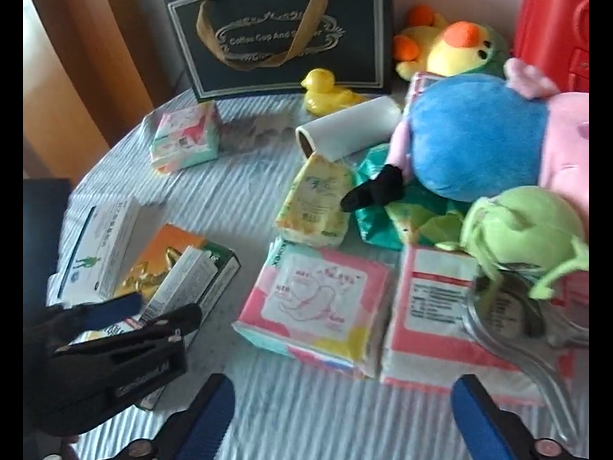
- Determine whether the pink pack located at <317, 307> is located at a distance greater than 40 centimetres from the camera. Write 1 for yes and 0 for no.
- 0
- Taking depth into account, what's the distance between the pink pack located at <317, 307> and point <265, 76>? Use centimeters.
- 31.0 centimetres
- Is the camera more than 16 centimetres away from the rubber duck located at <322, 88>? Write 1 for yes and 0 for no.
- 1
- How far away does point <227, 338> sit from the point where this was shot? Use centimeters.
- 24.9 centimetres
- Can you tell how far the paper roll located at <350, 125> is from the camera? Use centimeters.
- 31.4 centimetres
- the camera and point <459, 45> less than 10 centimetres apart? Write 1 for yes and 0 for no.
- 0
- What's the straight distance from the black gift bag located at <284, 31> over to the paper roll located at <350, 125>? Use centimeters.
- 14.0 centimetres
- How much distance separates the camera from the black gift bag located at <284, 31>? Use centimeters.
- 33.2 centimetres
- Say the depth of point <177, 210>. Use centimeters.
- 35.1 centimetres
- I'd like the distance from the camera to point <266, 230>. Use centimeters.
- 31.0 centimetres
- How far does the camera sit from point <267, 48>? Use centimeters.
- 35.1 centimetres
